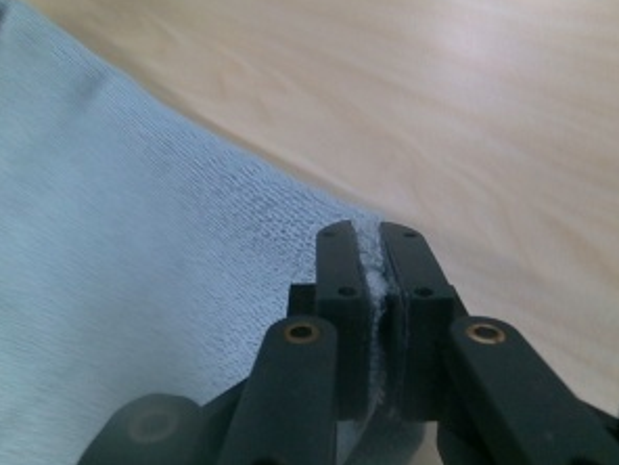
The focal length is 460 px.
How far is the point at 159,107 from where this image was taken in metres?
0.226

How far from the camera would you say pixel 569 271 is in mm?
145

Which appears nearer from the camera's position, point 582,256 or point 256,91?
point 582,256

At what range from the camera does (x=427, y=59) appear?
222 mm

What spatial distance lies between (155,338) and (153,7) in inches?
10.87

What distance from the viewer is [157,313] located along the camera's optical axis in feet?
0.573

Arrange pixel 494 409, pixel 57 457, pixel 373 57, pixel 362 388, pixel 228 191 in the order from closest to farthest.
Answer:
pixel 494 409, pixel 362 388, pixel 57 457, pixel 228 191, pixel 373 57

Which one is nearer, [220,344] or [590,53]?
[220,344]

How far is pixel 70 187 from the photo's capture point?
225 mm

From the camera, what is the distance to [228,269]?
0.174 meters

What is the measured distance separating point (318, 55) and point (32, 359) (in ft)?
0.648

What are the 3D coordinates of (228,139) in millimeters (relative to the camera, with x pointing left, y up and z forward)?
(40, 47, 230)

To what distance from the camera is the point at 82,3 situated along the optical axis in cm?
38.8

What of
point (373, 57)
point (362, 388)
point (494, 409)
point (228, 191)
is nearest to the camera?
point (494, 409)

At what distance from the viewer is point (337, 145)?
8.12 inches

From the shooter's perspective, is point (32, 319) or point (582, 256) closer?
point (582, 256)

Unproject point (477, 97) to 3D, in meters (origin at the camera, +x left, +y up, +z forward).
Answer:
(-0.075, 0.060, 0.198)

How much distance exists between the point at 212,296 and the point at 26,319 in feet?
0.278

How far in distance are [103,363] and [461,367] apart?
14.6 cm

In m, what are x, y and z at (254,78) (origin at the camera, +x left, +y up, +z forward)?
(0.031, 0.086, 0.254)

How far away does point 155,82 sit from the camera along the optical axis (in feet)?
0.917

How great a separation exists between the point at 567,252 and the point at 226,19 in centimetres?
25.3

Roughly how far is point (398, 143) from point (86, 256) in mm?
144
